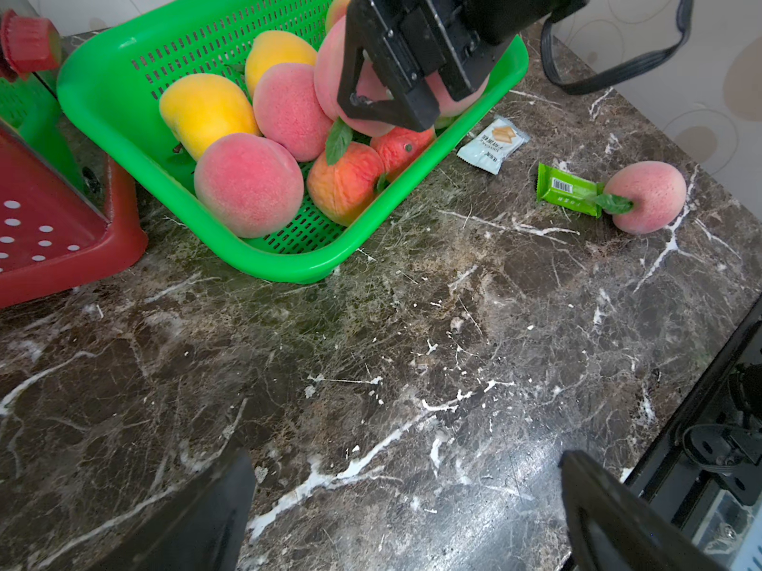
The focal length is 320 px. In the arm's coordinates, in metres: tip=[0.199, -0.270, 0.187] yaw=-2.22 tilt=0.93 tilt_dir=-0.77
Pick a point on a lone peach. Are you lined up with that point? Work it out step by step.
Lone peach: pixel (646, 194)
Going straight down, the gripper lands at: (367, 454)
Offset right in the image ≈ 0.283 m
Offset up in the image ≈ 0.232 m
Image right, in the arm's axes = (cos(yaw), sin(yaw)) = (cos(-2.22), sin(-2.22)) = (-0.605, -0.797)
Image up, in the arm's axes = (-sin(yaw), cos(yaw)) = (0.797, -0.605)
Move = offset right · image right + offset up · image up = 0.283 · (-0.605, -0.797) + 0.232 · (0.797, -0.605) = (0.014, -0.366) m
Target = tip + move = (0.199, -0.270) + (0.014, -0.366) = (0.213, -0.636) m
Length of the move = √(0.014² + (-0.366)²) = 0.366 m
Lined up (within 0.02 m)? 0.366 ≥ 0.02, so no
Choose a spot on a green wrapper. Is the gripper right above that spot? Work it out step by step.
Green wrapper: pixel (569, 190)
Going straight down, the gripper lands at: (367, 454)
Offset right in the image ≈ 0.229 m
Offset up in the image ≈ 0.266 m
Image right, in the arm's axes = (cos(yaw), sin(yaw)) = (cos(-2.22), sin(-2.22)) = (-0.605, -0.797)
Image up, in the arm's axes = (-sin(yaw), cos(yaw)) = (0.797, -0.605)
Move = offset right · image right + offset up · image up = 0.229 · (-0.605, -0.797) + 0.266 · (0.797, -0.605) = (0.073, -0.343) m
Target = tip + move = (0.199, -0.270) + (0.073, -0.343) = (0.272, -0.613) m
Length of the move = √(0.073² + (-0.343)²) = 0.351 m
Lined up (within 0.02 m)? 0.351 ≥ 0.02, so no
